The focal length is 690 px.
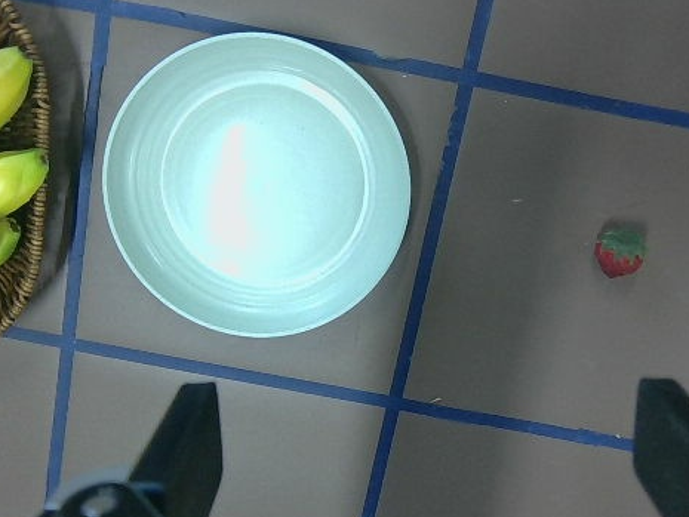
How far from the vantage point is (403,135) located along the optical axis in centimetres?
45.4

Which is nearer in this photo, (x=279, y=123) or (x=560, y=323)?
(x=279, y=123)

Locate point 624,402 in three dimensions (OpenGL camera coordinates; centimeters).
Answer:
(20.2, -10.4, -49.6)

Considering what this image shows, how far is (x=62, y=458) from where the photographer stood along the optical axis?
532mm

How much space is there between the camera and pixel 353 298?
463mm

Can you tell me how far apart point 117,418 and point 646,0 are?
46.4 cm

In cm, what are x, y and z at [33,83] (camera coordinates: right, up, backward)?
(-18.8, 10.6, -42.3)

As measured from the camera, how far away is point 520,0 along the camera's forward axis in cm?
42.9

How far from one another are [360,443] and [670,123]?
1.018 feet

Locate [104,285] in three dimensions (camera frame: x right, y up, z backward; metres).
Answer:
(-0.167, -0.018, -0.493)

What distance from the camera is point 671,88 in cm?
43.7

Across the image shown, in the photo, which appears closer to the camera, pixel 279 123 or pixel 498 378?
pixel 279 123

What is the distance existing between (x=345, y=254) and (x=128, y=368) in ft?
0.595

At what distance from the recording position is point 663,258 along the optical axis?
0.467 m

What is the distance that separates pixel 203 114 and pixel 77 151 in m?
0.092

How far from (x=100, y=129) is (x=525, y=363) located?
1.094ft

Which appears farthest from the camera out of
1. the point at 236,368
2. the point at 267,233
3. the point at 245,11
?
the point at 236,368

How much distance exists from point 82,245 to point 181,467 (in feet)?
1.306

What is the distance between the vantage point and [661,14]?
426 mm

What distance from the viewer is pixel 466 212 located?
46.6 cm

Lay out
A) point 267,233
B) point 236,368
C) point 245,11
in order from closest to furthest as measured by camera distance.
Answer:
point 245,11, point 267,233, point 236,368

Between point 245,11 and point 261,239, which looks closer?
point 245,11

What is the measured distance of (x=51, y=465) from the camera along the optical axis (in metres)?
0.534
